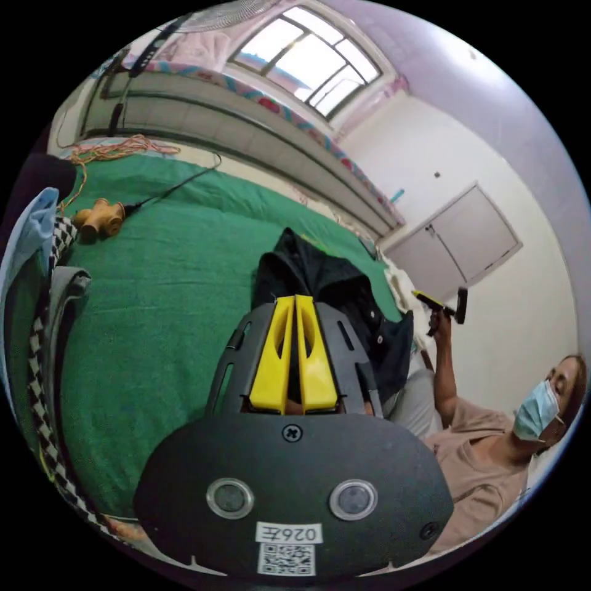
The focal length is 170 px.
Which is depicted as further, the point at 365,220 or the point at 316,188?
the point at 365,220

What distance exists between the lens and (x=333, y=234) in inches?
28.10

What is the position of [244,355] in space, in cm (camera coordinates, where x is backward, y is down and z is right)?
(-7.8, 2.6, -2.6)

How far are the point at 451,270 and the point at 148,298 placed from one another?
2766 millimetres

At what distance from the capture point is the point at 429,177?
175.8cm

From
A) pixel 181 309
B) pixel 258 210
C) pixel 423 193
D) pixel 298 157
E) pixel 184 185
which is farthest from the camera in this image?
pixel 423 193

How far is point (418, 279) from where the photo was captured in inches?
82.80

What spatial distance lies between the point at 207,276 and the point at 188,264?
0.127ft

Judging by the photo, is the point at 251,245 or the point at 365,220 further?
the point at 365,220

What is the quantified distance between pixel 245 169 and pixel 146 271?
0.60 m

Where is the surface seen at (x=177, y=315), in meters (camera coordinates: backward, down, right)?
(-0.203, 0.021, -0.166)

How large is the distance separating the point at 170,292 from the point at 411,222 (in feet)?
9.49

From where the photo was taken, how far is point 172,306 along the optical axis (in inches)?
8.03

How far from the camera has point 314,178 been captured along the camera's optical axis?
3.843 ft

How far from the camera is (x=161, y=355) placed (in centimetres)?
16.8

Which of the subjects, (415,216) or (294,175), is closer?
(294,175)

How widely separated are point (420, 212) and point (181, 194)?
9.382ft

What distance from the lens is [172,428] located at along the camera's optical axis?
13.6 centimetres

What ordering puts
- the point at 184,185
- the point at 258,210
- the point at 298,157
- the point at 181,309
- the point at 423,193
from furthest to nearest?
the point at 423,193, the point at 298,157, the point at 258,210, the point at 184,185, the point at 181,309

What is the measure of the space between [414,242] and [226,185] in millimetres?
2593

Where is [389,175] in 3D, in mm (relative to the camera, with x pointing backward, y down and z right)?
(-2181, -2061, 1519)

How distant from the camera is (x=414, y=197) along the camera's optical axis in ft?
6.53

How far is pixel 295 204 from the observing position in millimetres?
623
